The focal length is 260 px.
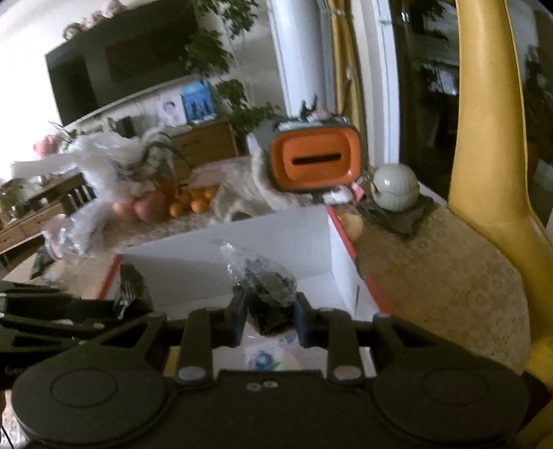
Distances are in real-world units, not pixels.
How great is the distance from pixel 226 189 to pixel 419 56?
1793 mm

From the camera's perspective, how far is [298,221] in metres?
0.308

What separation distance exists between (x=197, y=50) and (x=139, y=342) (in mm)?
1732

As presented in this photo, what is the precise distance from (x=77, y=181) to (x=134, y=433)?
220.3cm

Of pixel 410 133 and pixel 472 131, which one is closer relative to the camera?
pixel 472 131

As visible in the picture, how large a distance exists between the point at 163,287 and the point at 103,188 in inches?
12.21

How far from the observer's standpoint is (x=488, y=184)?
0.354 m

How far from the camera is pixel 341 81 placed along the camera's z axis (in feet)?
4.306

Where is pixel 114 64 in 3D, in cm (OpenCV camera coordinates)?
(-112.4, -114.0, 133.9)

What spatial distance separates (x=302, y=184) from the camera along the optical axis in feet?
1.740

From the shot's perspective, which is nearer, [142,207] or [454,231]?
[454,231]

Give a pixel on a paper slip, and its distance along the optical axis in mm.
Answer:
(266, 358), 217 mm

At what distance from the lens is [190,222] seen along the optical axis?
0.542 meters

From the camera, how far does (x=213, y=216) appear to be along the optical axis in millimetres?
523

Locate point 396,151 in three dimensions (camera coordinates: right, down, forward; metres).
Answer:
(0.735, -0.451, 1.455)

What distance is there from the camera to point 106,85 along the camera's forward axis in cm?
139.9

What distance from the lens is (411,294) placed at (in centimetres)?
30.3

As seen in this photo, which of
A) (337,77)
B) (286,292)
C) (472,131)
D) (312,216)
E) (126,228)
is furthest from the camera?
(337,77)
